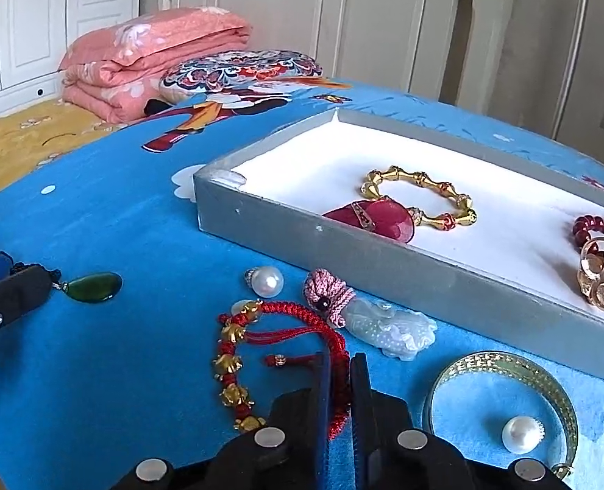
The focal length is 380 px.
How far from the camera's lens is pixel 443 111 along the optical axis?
0.439 metres

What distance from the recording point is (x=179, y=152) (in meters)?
0.295

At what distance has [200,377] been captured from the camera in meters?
0.126

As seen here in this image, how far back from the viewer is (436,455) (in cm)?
6.6

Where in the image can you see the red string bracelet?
[274, 351]

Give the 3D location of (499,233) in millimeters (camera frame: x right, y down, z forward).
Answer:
(119, -9, 206)

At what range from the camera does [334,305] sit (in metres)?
0.139

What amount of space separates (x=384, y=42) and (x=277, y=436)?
3.194 ft

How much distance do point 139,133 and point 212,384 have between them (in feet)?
0.985

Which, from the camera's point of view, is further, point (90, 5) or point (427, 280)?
point (90, 5)

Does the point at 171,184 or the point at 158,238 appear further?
the point at 171,184

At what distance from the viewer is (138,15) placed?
5.725 feet

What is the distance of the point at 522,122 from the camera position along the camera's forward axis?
2.367ft

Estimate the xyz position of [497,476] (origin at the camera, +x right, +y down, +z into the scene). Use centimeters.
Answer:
(4.1, 5.0, 6.2)

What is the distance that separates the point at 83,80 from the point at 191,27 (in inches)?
15.72

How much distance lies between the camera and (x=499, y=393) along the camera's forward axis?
12.0 centimetres

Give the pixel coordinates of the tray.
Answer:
[458, 291]

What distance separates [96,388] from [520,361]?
16.3 centimetres

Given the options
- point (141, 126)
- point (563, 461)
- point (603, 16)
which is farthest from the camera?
point (603, 16)
